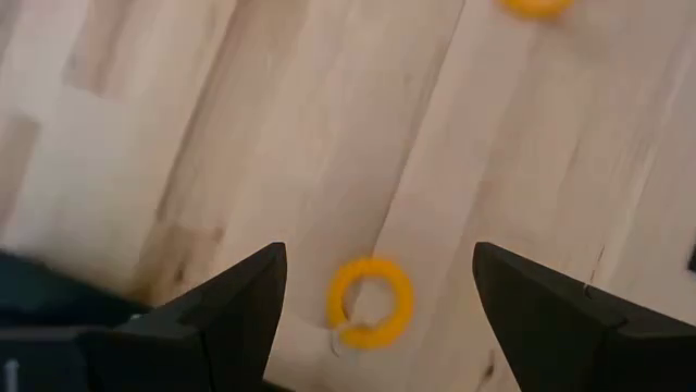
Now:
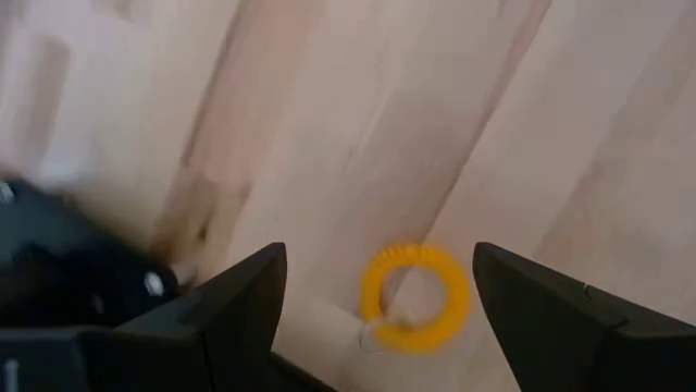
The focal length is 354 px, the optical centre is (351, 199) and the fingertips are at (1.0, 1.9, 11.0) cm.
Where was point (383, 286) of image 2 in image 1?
[345, 295]
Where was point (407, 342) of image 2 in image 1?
[369, 339]
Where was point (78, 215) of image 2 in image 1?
[53, 270]
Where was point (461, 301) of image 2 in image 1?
[407, 299]
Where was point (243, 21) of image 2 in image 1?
[211, 92]
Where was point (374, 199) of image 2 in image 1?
[329, 227]
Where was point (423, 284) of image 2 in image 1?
[376, 290]
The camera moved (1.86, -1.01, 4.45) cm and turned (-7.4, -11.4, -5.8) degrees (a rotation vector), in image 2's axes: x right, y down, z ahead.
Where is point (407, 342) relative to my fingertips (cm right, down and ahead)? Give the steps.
Same point in image 1: (369, 339)
Lens distortion: small
Without the rotation = (369, 339) rotated by (7.4, 11.4, 5.8) degrees = (427, 296)
Shift in y = 296 - 342 = -46 px
Pixels from centre = 296 - 199 = 97 px
Depth = (focal length * move down - pixels from centre * move ahead) / shift = (354 * (-1.01) - 97 * 4.45) / (-46) = (-357.54 - 431.65) / (-46) = -789.19 / (-46) = 17.2 cm
Right of the camera = (x - centre x) * depth / focal length = (407 - 351) * 17.2 / 354 = 2.7 cm
Down from the camera = (y - centre y) * depth / focal length = (342 - 199) * 17.2 / 354 = 6.9 cm
Offset = (right, down, depth) - fingertips = (2.7, 6.9, 17.2) - (1.0, 1.9, 11.0) = (1.7, 5.0, 6.2) cm
If I closed now, would that point be between the fingertips? no
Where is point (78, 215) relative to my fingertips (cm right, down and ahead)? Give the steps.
Same point in image 1: (53, 270)
Lens distortion: small
Without the rotation = (53, 270) rotated by (7.4, 11.4, 5.8) degrees = (157, 194)
Shift in x = 157 - 78 = 79 px
Pixels from centre = 157 - 351 = -194 px
Depth = (focal length * move right - pixels from centre * move ahead) / shift = (354 * 1.86 - (-194) * 4.45) / 79 = (658.44 - (-863.3)) / 79 = 1521.74 / 79 = 19.3 cm
Right of the camera ~ -15.1 cm
Down from the camera ~ 0.9 cm
Offset = (right, down, depth) - fingertips = (-15.1, 0.9, 19.3) - (1.0, 1.9, 11.0) = (-16.1, -1.0, 8.3) cm
If I closed now, would that point be between the fingertips? no
